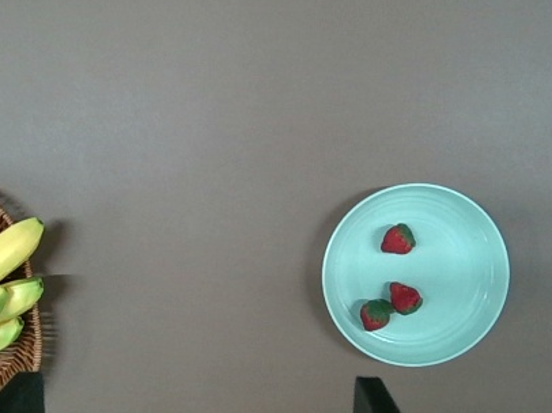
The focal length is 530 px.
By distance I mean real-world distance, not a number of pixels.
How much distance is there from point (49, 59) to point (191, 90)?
0.529ft

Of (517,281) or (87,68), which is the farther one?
(517,281)

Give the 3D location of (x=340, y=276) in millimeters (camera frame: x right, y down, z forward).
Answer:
(70, 77, 587)

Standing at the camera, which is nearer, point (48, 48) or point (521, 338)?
point (48, 48)

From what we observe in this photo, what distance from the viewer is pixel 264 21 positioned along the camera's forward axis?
22.55 inches

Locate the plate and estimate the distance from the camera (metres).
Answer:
(467, 269), 0.595 metres

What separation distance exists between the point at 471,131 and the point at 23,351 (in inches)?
21.73

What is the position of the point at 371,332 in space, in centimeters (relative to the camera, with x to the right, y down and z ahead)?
(10.4, 13.8, 59.0)

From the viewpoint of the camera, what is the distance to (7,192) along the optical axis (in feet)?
1.874

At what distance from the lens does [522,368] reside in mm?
610

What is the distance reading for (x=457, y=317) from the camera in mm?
594

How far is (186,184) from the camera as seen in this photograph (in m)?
0.581

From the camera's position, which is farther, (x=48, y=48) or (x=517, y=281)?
(x=517, y=281)

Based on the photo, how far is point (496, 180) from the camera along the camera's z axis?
23.50 inches

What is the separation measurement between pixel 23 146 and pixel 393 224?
42.1 centimetres

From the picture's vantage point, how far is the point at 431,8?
581 millimetres

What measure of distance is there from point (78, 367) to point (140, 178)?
23.1cm

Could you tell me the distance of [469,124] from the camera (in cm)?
59.1
